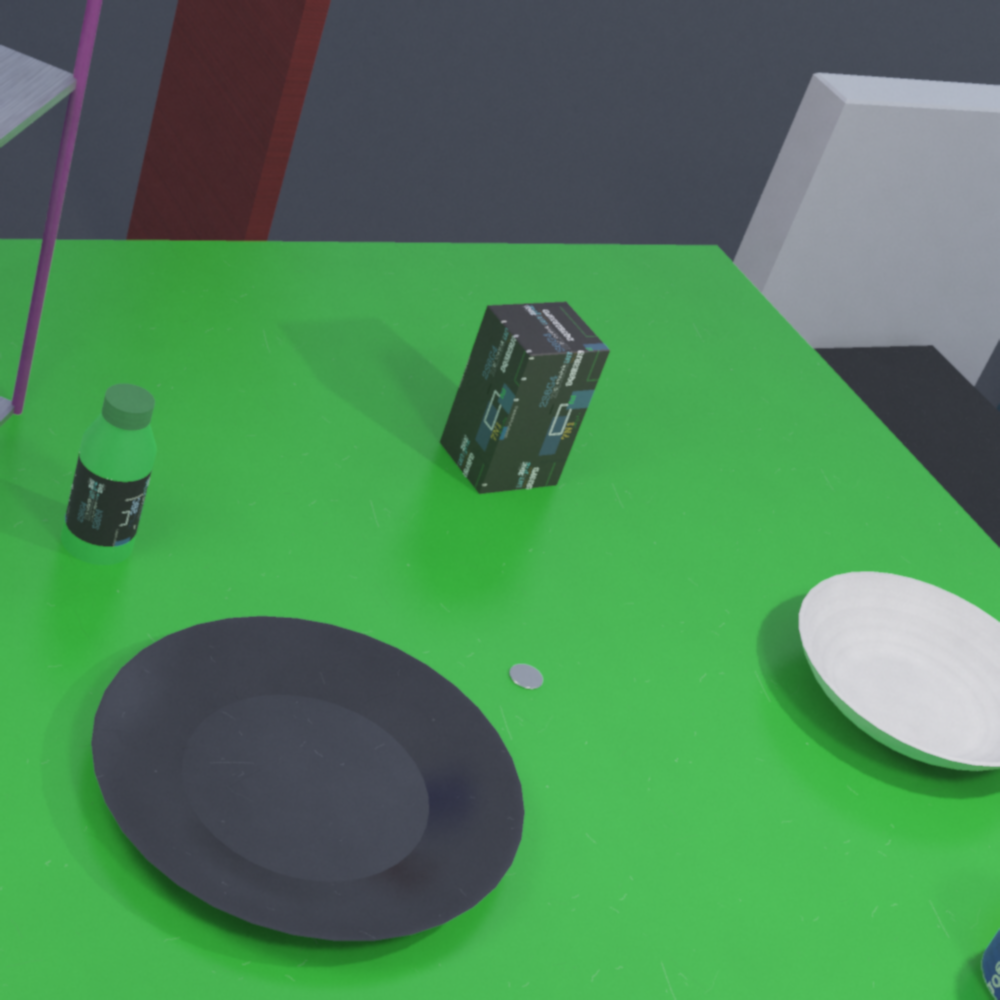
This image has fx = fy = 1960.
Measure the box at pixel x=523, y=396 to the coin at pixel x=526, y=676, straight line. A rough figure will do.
Just about 0.2 meters.

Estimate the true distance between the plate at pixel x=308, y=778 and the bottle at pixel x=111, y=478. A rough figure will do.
Around 0.2 meters.

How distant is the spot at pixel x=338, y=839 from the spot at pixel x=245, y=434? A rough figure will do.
~0.4 meters

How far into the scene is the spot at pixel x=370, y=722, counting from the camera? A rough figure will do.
I'd estimate 1.2 meters.

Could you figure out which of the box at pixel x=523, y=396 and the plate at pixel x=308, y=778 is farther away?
I'd go with the box.

